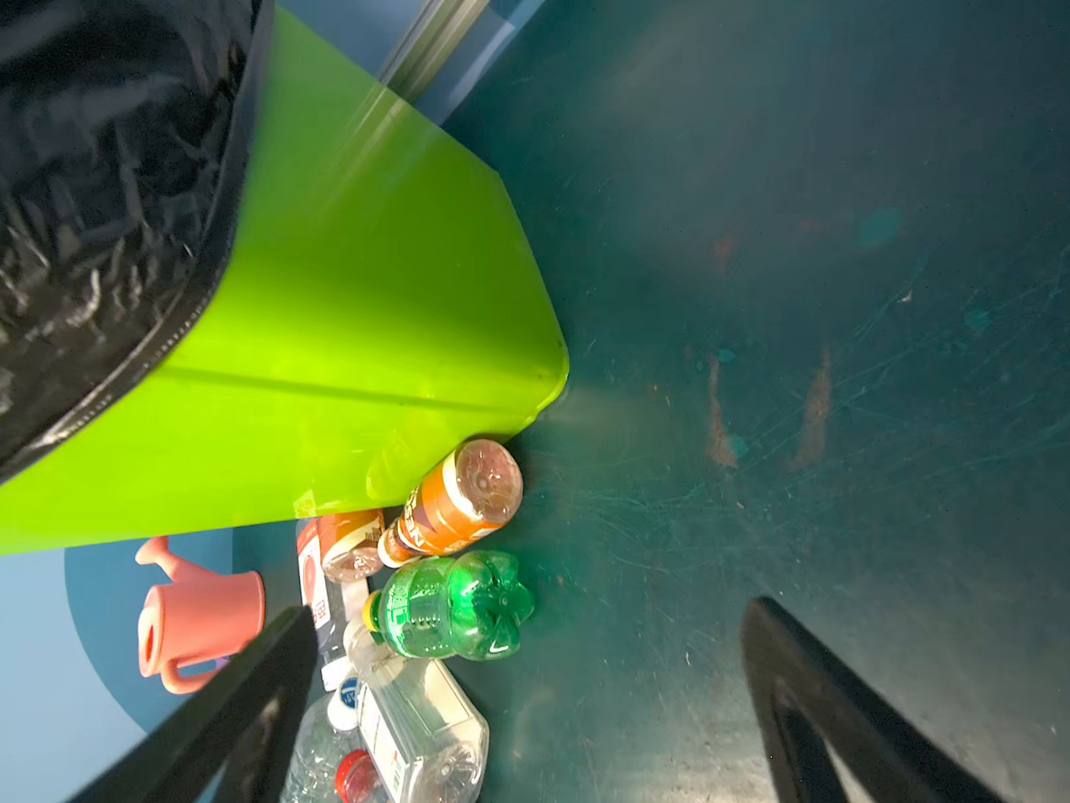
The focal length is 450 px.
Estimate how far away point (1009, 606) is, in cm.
16.6
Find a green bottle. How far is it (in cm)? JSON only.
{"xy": [451, 606], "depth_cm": 28.4}
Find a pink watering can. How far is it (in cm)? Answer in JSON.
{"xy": [200, 620], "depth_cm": 55.8}
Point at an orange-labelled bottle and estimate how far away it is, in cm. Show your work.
Position in the image: (464, 500)
Endpoints: (424, 478), (471, 542)
Span in pixels = √((471 - 424)² + (542 - 478)²) = 79 px
Physical span ≈ 5.1 cm
Depth = focal length · physical span / span in pixels = 450 · 5.1 / 79 = 29.1 cm
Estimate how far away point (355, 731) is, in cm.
35.8
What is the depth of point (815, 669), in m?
0.071
